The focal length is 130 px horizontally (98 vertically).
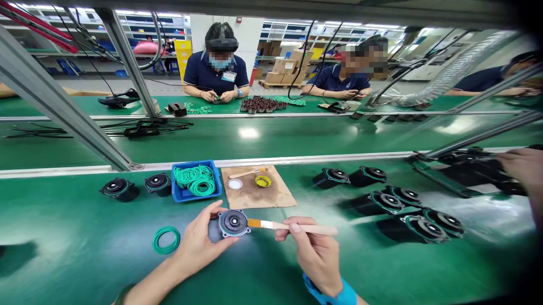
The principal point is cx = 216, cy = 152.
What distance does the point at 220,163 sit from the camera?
1.514 feet

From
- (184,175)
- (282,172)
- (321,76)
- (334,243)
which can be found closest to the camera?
(334,243)

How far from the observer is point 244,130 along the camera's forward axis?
86.0 cm

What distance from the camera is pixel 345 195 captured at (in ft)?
1.314

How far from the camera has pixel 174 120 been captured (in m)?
0.730

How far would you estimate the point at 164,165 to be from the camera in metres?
0.458

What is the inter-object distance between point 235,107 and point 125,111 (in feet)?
2.309

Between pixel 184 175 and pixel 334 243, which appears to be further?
pixel 184 175

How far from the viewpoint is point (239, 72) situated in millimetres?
941

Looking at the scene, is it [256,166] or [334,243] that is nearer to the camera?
[334,243]

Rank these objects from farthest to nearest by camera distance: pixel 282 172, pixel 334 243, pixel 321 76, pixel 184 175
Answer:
pixel 321 76 → pixel 282 172 → pixel 184 175 → pixel 334 243

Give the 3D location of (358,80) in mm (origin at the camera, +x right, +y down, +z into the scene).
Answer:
(1158, -784, 1092)

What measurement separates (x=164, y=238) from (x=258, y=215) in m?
0.230

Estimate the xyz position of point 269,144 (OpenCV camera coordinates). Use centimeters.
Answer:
(39.0, -7.8, 99.4)

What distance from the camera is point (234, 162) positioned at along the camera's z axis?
464mm

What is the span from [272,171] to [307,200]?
13.9 centimetres

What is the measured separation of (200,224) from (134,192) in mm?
218

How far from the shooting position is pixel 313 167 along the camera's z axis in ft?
1.546

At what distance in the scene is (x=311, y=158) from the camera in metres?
0.524

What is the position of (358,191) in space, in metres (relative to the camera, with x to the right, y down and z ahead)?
(0.439, 0.163, 0.414)

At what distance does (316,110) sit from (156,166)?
106.1 cm

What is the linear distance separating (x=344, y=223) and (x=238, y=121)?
0.692 meters

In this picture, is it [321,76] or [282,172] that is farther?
[321,76]
